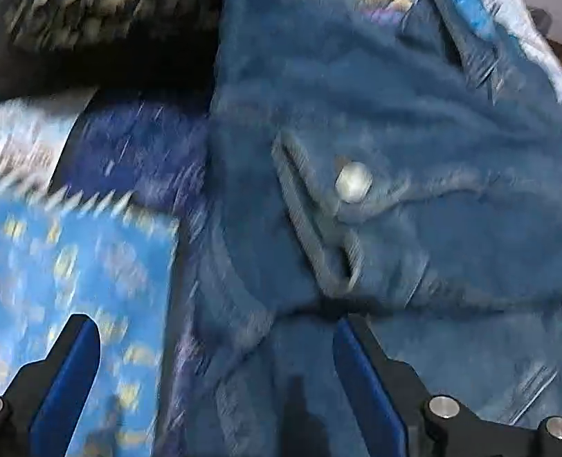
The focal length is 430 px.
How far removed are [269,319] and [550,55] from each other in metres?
0.682

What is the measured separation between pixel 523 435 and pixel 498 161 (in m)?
0.229

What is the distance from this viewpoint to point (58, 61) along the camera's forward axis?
0.242 meters

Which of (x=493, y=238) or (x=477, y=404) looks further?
(x=493, y=238)

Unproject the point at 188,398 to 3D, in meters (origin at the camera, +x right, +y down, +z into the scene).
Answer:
(-0.044, 0.086, 0.200)

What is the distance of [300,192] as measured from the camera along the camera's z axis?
0.655 feet

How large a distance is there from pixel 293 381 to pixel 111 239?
0.120 metres

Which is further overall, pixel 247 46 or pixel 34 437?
pixel 247 46

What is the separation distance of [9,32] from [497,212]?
312 millimetres

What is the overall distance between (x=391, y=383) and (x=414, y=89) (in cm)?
23.6

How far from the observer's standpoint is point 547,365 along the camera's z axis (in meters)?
0.185

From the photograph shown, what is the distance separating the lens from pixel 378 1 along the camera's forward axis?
1.207ft

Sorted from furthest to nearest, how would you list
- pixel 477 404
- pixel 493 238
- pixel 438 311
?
1. pixel 493 238
2. pixel 438 311
3. pixel 477 404

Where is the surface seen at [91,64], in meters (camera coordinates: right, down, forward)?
(-0.124, -0.111, 0.250)

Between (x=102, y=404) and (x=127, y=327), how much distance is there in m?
0.042

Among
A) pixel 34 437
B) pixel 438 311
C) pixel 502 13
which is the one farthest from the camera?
pixel 502 13

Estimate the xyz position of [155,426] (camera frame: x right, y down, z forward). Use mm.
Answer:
(-60, 100, 191)

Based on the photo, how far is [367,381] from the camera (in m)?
0.089

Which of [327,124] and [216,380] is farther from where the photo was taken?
[327,124]

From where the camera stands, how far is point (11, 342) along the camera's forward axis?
170mm

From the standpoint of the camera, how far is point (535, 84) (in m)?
0.344

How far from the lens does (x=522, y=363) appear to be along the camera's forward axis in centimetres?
18.5

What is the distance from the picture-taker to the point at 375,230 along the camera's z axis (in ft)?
0.626
